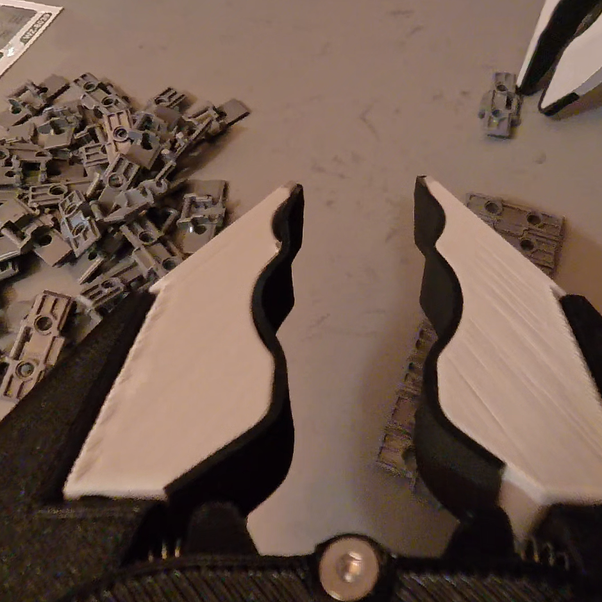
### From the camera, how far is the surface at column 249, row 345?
The camera is 3.4 in from the surface at column 249, row 345.

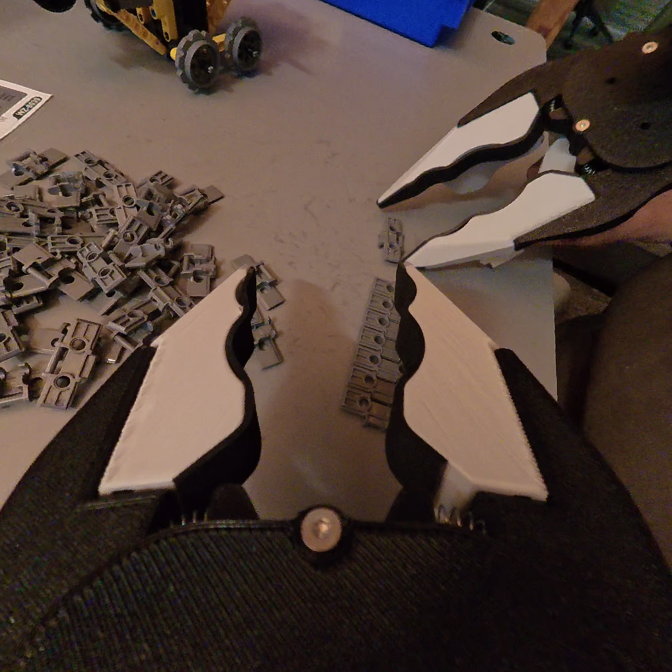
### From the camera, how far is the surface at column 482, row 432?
The camera is 2.9 in from the surface at column 482, row 432.

